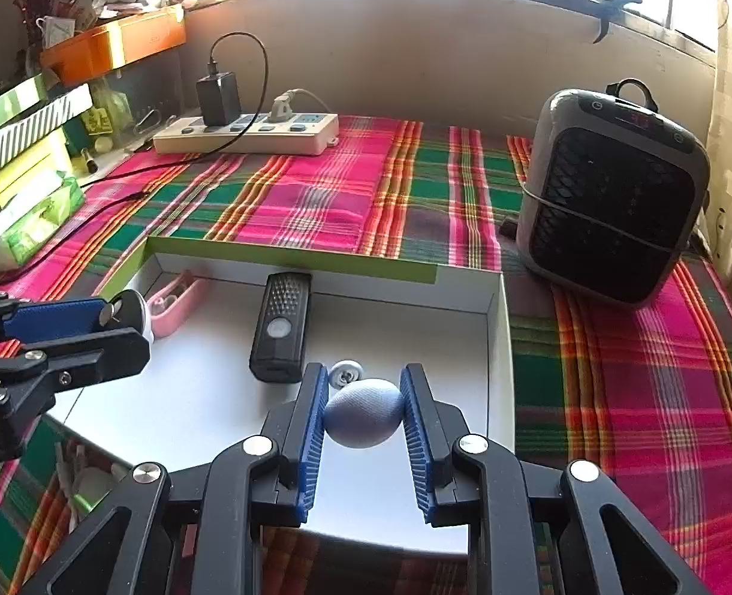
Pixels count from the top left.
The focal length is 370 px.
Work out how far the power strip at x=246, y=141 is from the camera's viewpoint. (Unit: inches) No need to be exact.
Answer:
The depth is 15 inches.
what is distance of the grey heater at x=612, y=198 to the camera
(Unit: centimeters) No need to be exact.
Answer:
The camera is 17 centimeters from the grey heater at x=612, y=198.
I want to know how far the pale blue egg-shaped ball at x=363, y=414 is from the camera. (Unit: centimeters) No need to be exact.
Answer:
The pale blue egg-shaped ball at x=363, y=414 sits about 10 centimeters away.
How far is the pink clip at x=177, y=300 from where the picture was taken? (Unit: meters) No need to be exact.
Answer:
I'd say 0.21 meters.
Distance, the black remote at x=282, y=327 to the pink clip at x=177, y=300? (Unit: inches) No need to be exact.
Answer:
That's roughly 3 inches.
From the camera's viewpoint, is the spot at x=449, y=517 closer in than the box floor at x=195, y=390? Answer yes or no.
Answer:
Yes
